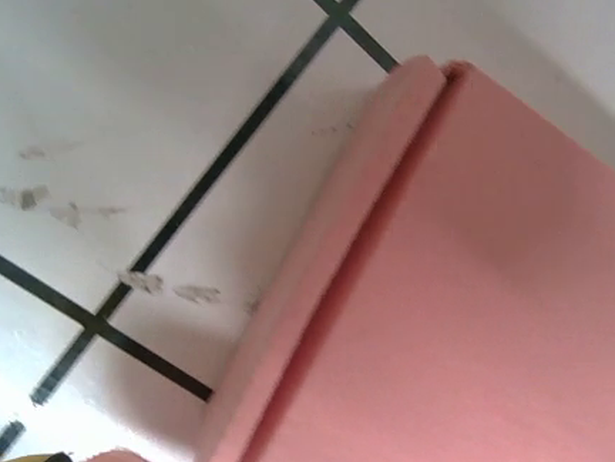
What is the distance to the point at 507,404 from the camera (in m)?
0.133

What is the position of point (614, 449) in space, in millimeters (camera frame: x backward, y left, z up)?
(-144, -84, -60)

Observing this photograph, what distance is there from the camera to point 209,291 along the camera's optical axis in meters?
0.150

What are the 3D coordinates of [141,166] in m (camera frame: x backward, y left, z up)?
(-0.142, 0.040, 0.016)

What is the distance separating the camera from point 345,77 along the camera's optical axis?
15.0 cm

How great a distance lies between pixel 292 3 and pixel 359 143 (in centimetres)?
3.9

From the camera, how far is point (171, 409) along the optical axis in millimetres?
151

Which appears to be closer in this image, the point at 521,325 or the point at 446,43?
the point at 521,325

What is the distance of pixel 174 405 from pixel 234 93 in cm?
8.3

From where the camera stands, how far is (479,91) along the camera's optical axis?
11.8 centimetres

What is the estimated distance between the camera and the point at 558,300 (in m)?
0.132

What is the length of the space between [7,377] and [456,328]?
0.111 metres

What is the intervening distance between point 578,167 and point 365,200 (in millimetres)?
52

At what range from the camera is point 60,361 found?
0.144m

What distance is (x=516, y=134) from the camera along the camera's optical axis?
122 millimetres

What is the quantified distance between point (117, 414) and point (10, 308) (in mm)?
38

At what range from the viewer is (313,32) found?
0.482 ft

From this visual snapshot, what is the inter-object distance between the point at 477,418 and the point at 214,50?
0.361ft

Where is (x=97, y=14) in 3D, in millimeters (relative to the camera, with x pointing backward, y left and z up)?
(-136, 48, 49)

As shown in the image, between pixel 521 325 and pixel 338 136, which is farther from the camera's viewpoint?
pixel 338 136
